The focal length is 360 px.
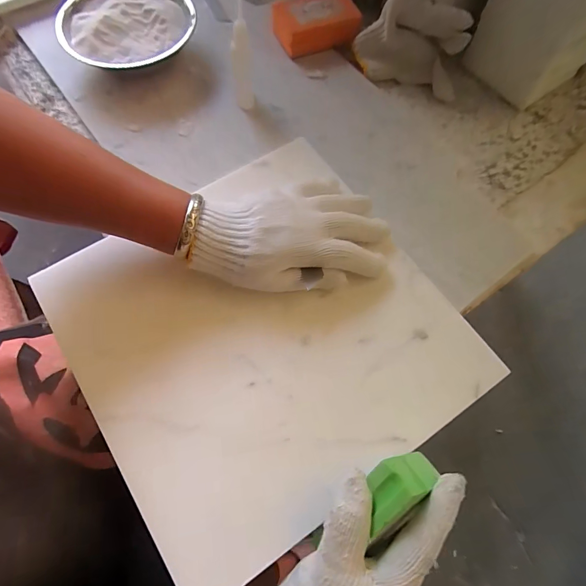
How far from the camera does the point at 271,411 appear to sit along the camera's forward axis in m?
0.284

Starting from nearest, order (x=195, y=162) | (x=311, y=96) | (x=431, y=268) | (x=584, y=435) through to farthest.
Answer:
(x=431, y=268)
(x=195, y=162)
(x=311, y=96)
(x=584, y=435)

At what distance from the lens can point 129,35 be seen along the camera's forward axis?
411mm

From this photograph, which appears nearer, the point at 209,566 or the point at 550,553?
the point at 209,566

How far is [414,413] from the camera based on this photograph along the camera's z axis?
0.947 ft

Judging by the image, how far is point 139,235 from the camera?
0.282m

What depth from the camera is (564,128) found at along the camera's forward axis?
0.443 m

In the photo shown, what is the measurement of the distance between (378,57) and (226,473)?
482 mm

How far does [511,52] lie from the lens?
0.424 metres

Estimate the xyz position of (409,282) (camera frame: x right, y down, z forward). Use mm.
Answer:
(106, -9, 334)

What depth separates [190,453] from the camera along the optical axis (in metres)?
0.272

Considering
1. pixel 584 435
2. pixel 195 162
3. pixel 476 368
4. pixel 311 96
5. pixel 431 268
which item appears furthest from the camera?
pixel 584 435

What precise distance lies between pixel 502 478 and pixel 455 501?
1.047 metres

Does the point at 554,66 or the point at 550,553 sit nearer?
the point at 554,66

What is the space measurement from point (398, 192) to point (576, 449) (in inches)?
50.15

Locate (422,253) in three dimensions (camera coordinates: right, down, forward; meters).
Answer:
(0.125, -0.037, 0.353)

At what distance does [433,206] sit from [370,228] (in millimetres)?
97

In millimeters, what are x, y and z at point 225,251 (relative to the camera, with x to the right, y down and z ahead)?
(-55, -33, 289)

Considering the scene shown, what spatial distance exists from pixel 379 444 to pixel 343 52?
1.474 feet

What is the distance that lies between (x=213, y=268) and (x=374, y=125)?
262 millimetres

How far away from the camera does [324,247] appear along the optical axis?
29.4 cm

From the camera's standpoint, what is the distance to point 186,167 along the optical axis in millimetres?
385

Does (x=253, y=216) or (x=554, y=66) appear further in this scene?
(x=554, y=66)
